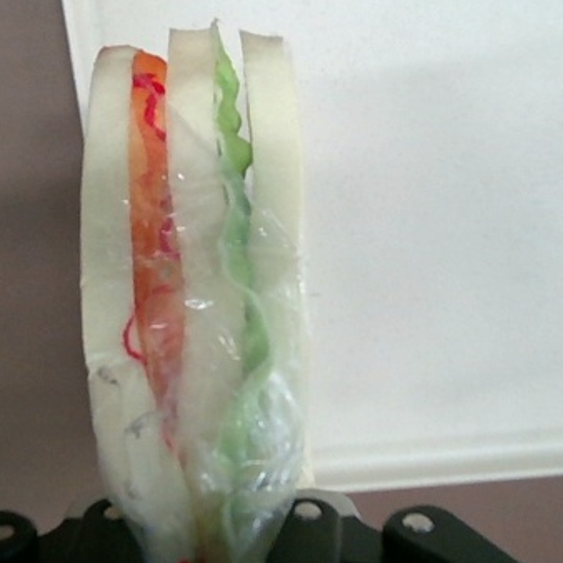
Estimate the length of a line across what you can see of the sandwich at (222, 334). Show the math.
Actual span ≈ 4.4 cm
Endpoints: (84, 339), (307, 331)
Span in pixels = √((307 - 84)² + (339 - 331)²) = 223 px
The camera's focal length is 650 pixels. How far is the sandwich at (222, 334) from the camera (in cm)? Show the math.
Distance from the camera = focal length · actual span / span in pixels = 650 · 4.4 / 223 = 12.8 cm
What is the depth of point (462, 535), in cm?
10.9
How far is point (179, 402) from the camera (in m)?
0.121
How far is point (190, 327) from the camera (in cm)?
12.5
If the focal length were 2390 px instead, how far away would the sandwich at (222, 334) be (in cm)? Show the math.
Distance from the camera = focal length · actual span / span in pixels = 2390 · 4.4 / 223 = 47.2 cm
